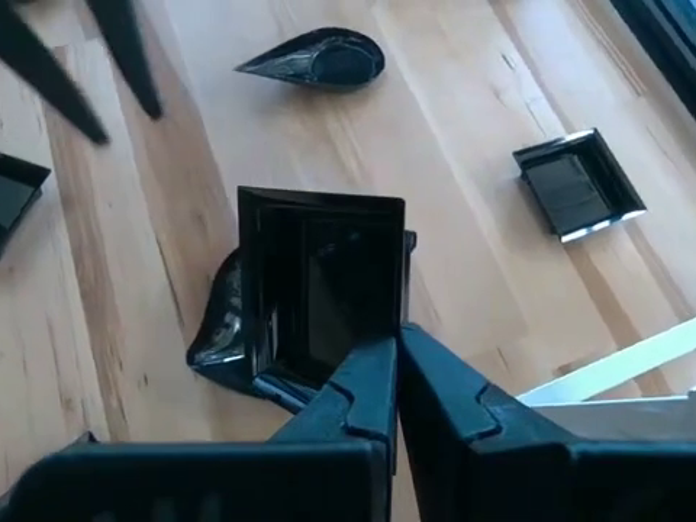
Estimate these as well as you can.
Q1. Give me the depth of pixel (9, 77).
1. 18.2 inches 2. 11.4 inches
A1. 2

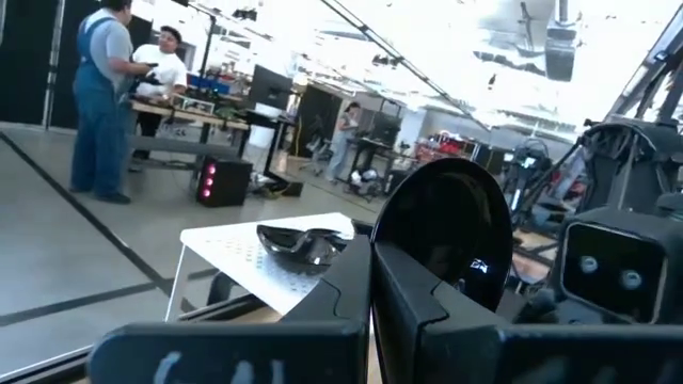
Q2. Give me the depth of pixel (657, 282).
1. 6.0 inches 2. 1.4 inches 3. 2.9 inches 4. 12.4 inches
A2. 1

